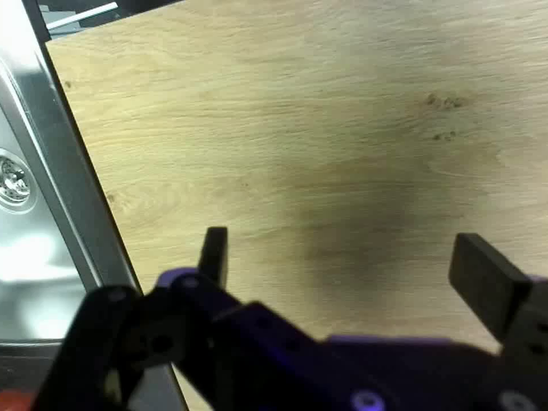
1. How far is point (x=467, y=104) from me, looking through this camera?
About 12.8 inches
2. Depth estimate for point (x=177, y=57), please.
About 14.2 inches
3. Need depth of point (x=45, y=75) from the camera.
About 15.8 inches
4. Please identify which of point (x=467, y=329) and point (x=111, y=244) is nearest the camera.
Point (x=467, y=329)
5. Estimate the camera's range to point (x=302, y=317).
About 17.4 inches
